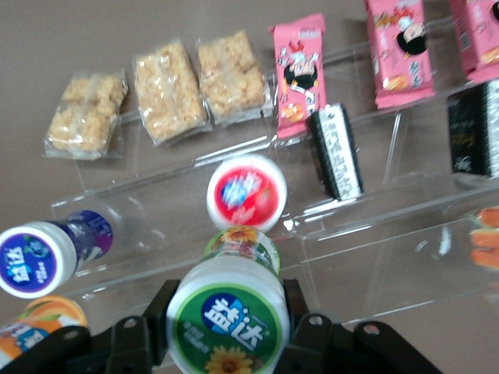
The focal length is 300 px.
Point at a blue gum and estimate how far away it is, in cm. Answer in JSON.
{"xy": [39, 257], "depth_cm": 21.5}
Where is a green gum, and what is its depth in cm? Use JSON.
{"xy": [227, 315], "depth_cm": 12.3}
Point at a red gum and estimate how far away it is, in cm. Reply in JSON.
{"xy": [245, 193], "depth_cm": 20.6}
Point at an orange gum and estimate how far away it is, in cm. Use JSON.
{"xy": [36, 324], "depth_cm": 20.3}
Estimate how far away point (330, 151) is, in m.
0.231
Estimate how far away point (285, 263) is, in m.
0.381
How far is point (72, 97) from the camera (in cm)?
34.3
